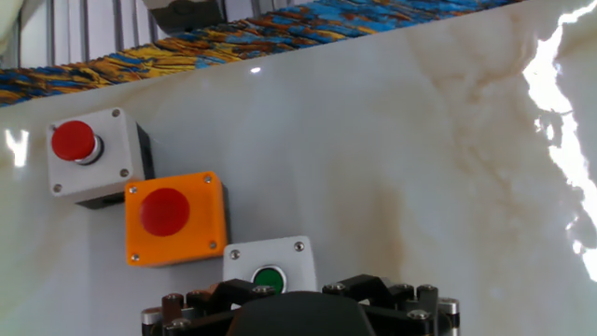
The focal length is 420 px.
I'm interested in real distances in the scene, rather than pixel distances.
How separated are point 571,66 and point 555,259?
211 millimetres

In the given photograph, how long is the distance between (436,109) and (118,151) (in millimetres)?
320

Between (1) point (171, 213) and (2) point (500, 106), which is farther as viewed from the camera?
(2) point (500, 106)

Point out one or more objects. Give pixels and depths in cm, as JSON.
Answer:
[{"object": "white-topped box", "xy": [89, 153], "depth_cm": 35.6}, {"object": "green-button box", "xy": [269, 271], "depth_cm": 33.1}, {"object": "orange box", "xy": [175, 217], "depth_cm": 34.4}]

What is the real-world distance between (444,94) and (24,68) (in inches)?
18.16

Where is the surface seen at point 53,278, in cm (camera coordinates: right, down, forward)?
(-24.6, 10.3, 41.8)

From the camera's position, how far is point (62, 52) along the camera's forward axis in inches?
19.22

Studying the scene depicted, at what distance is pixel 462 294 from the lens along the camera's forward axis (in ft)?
1.326

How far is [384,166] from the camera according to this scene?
43.9cm

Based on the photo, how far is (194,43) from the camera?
0.483 meters

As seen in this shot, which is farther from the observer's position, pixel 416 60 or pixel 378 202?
pixel 416 60

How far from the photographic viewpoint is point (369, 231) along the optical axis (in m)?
0.422

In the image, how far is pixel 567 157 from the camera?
17.10 inches

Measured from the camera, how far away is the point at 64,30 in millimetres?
496

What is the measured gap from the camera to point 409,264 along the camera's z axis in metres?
0.413

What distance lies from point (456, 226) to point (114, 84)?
1.305ft

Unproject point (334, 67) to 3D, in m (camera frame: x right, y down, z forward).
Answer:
(0.036, -0.119, 0.470)

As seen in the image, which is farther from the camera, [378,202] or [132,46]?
[132,46]
